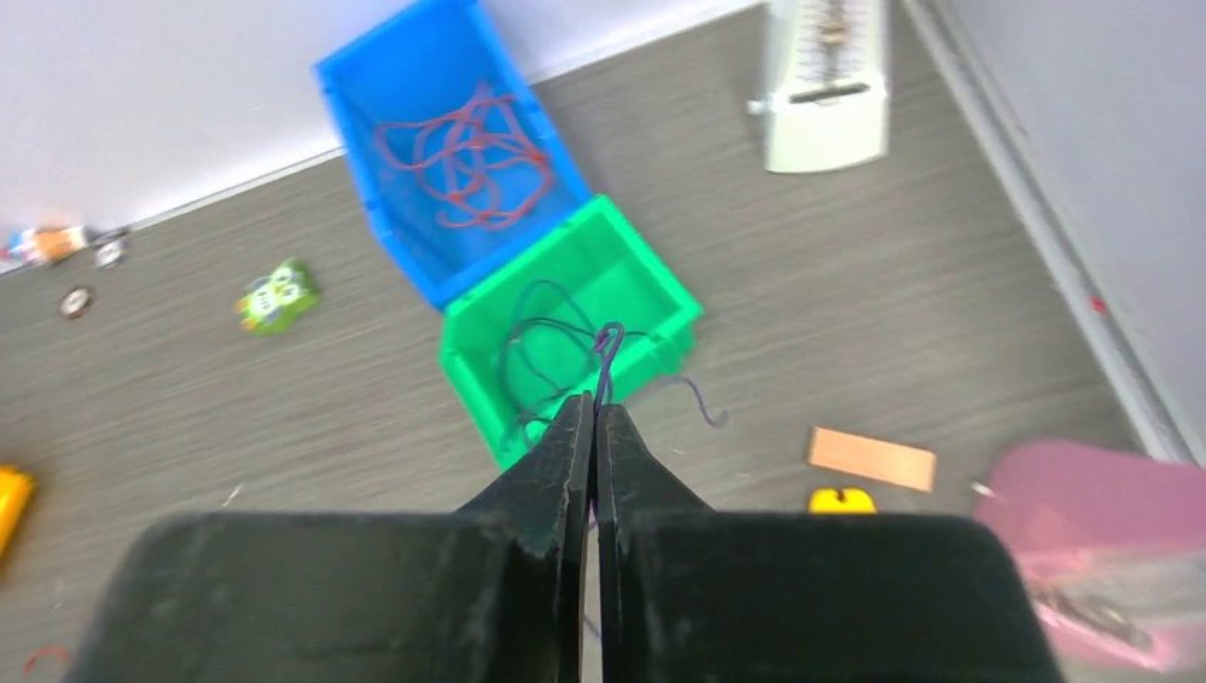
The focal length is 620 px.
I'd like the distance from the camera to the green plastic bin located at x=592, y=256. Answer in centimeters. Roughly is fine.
approximately 48 centimeters
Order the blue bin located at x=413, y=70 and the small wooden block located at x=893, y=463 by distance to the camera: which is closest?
the small wooden block
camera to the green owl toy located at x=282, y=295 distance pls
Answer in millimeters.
approximately 572 millimeters
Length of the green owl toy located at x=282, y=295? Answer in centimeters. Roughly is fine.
approximately 8 centimeters
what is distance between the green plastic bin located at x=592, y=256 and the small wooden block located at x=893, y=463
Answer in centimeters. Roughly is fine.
approximately 26 centimeters
